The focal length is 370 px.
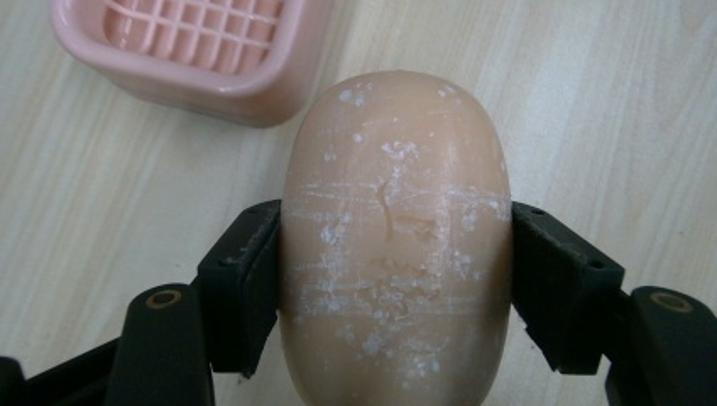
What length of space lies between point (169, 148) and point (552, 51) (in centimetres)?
16.5

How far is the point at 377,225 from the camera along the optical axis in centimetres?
7.4

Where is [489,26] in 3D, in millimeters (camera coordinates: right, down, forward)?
(55, -75, 154)

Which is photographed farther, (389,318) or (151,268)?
(151,268)

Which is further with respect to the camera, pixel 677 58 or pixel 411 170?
pixel 677 58

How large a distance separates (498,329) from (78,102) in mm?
180

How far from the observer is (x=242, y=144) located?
152 millimetres

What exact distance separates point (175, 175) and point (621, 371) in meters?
0.156

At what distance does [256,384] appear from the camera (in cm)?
14.8

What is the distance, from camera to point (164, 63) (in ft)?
0.404

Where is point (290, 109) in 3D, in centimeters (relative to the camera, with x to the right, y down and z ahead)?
(-2.7, -3.7, 14.5)

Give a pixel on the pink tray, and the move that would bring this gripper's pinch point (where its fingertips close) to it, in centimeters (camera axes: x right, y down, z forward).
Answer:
(190, 51), offset (-7.3, -6.5, 2.5)

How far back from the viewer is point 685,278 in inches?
5.86

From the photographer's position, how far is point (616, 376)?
0.066 meters

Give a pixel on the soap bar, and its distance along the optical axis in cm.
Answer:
(394,235), 7.4 cm

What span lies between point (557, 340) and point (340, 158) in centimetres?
5.7

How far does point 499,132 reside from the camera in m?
0.152

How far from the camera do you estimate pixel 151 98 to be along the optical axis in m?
0.148
